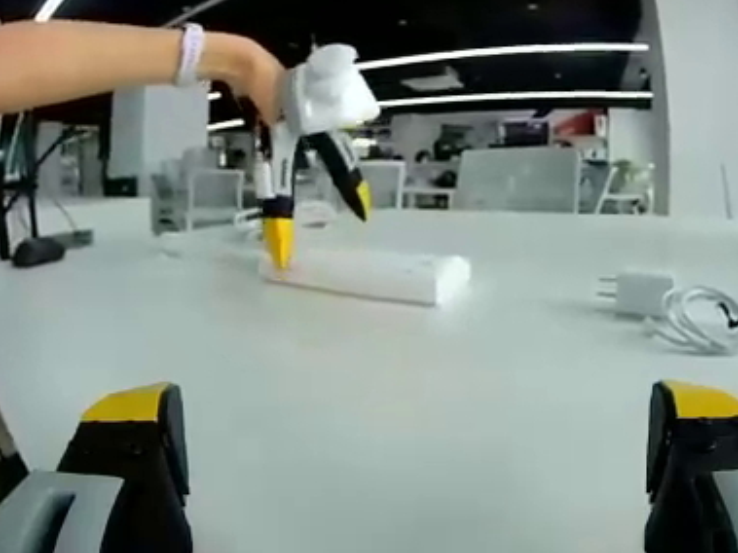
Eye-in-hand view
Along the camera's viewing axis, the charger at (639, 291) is 271mm out.
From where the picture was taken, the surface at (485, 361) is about 243mm away.
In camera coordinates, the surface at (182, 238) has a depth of 751mm.
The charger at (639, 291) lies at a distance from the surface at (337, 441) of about 252mm.
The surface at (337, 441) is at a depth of 170mm.
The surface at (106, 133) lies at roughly 4666mm from the camera.
